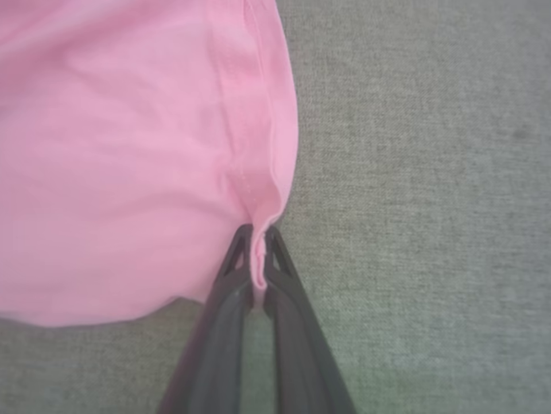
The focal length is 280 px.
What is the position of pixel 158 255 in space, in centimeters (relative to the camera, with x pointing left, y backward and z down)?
(4.1, -9.7, 1.7)

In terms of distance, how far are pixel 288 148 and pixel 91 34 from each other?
103mm

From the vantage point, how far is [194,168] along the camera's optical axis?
0.105m

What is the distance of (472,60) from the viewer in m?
0.131

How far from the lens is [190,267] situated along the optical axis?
0.097 m

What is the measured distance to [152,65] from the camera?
0.114 meters

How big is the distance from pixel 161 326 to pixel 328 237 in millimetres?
66

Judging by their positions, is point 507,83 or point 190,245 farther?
point 507,83

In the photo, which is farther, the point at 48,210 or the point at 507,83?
the point at 507,83

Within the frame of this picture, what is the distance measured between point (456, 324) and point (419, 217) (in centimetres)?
3.7

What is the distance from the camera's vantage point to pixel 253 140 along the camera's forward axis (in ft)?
0.359

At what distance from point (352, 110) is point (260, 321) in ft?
0.290

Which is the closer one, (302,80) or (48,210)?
(48,210)

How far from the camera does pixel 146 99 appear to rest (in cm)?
11.1

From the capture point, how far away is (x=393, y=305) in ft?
0.328

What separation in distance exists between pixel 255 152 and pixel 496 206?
9.2cm

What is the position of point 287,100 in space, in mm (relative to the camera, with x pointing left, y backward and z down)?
(-5, -115, -43)

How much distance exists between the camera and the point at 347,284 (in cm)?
10.0

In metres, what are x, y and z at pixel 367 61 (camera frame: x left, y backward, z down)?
(-0.040, -0.126, -0.063)

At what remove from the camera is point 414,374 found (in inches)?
3.76

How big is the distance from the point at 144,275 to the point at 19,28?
133 mm
